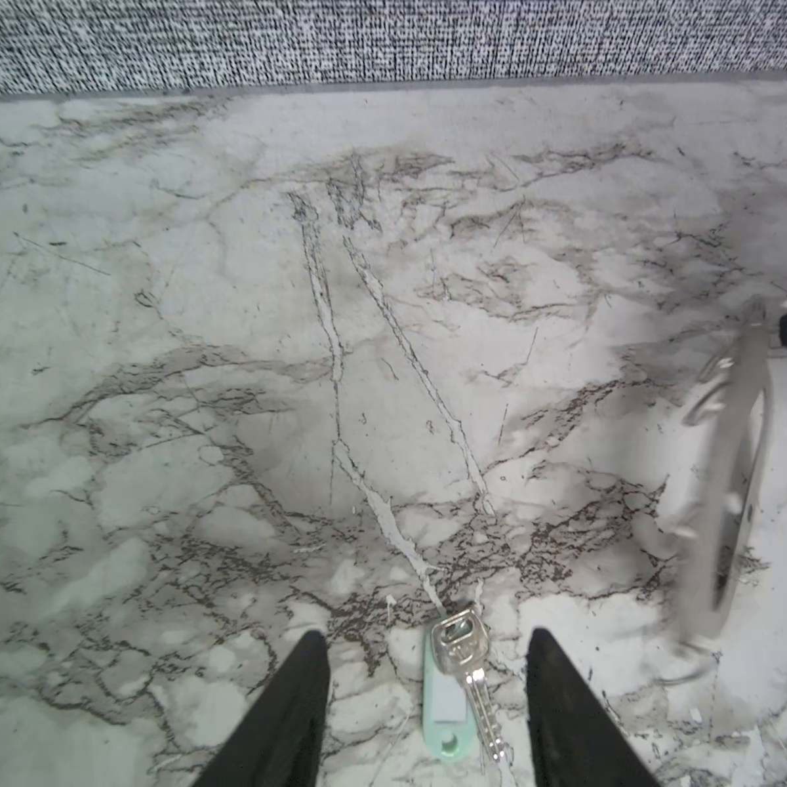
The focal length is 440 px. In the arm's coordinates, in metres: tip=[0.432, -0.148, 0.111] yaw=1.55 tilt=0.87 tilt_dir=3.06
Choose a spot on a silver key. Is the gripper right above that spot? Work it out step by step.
Silver key: pixel (460, 635)
Going straight down, the gripper lands at: (400, 631)
Gap right in the picture ≈ 0.026 m
Gap up in the picture ≈ -0.002 m
Picture right, in the arm's axes = (cos(yaw), sin(yaw)) = (cos(1.55), sin(1.55)) = (0.021, 1.000)
Picture up, in the arm's axes = (-sin(yaw), cos(yaw)) = (-1.000, 0.021)
Move = gap right × picture right + gap up × picture up = 0.026 × (0.021, 1.000) + (-0.002) × (-1.000, 0.021) = (0.003, 0.026) m
Target = tip + move = (0.432, -0.148) + (0.003, 0.026) = (0.435, -0.122) m
Distance to move = √(0.003² + 0.026²) = 0.026 m
Lined up (within 0.02 m)? 0.026 ≥ 0.02, so no
